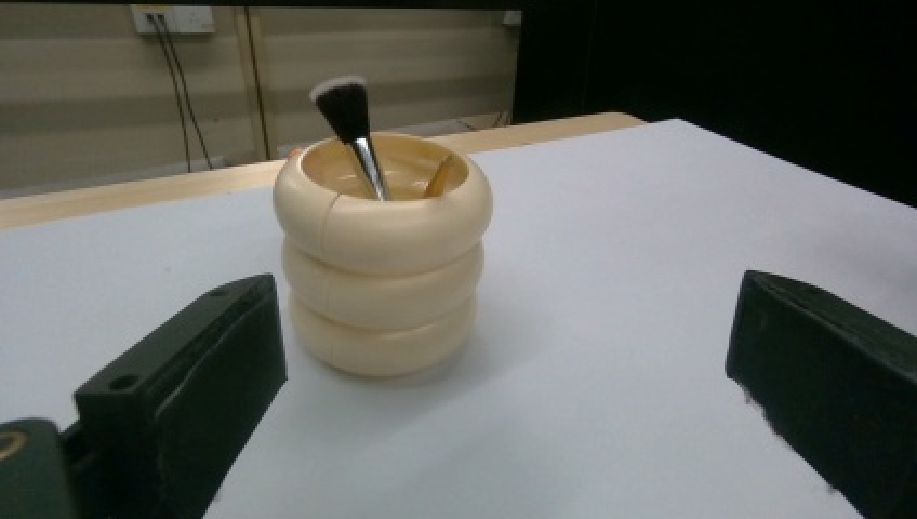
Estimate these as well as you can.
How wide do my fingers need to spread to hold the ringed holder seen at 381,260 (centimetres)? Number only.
9.3
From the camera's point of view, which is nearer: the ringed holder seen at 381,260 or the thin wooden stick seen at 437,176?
ringed holder
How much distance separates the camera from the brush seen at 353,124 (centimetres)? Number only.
23.1
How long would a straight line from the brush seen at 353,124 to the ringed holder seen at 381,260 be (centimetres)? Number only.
8.1
